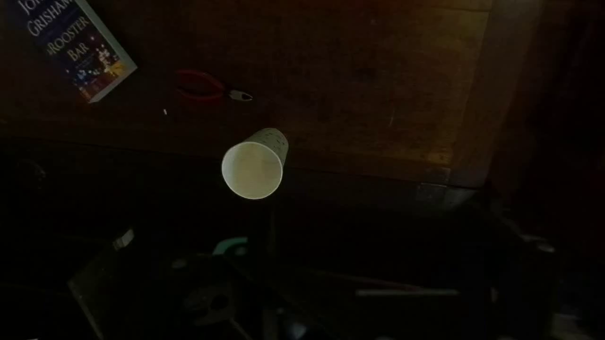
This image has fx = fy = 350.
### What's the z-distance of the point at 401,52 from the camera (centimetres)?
48.6 centimetres

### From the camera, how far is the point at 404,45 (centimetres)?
48.2 centimetres

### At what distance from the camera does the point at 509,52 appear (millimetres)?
464 millimetres

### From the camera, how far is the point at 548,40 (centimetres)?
105.6 centimetres

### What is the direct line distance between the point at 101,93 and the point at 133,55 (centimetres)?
8.1 centimetres

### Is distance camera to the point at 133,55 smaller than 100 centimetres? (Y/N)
Y

